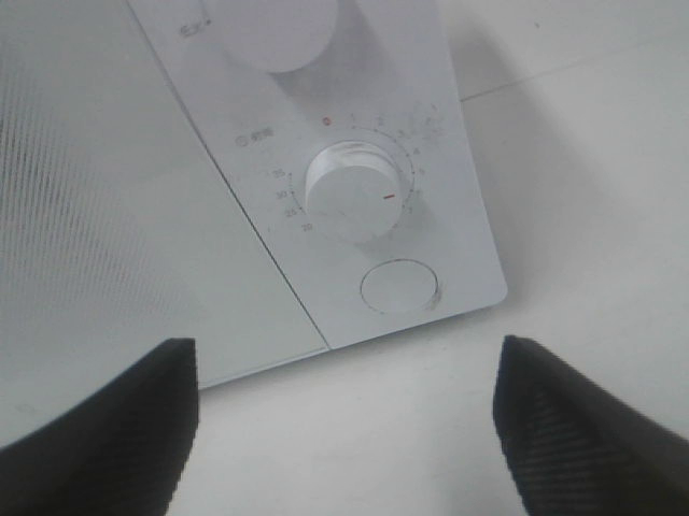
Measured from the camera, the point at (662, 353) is 22.7 centimeters away.
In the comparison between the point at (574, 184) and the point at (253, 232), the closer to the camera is the point at (253, 232).
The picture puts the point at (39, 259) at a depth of 23.5 centimeters.
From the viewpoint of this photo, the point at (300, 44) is 16.3 centimeters away.
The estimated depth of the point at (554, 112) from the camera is 40.4 centimeters.
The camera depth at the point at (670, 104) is 36.2 centimeters.
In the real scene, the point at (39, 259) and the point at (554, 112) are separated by 35.0 centimeters, point to point.
